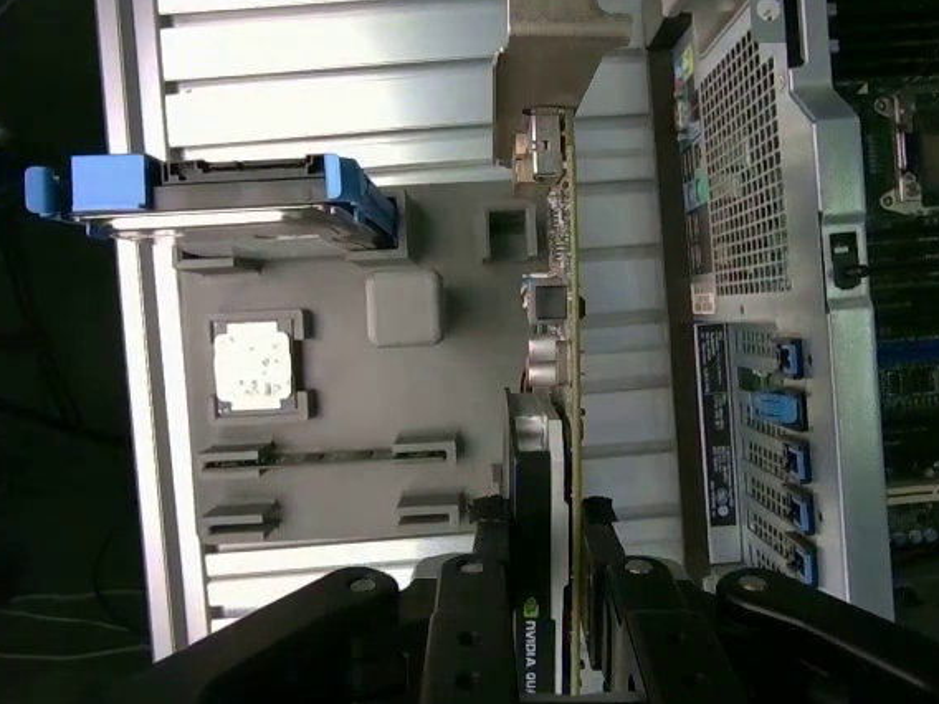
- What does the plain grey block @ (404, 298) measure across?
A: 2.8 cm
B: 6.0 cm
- A: 2.8 cm
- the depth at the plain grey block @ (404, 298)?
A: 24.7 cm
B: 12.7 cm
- A: 24.7 cm
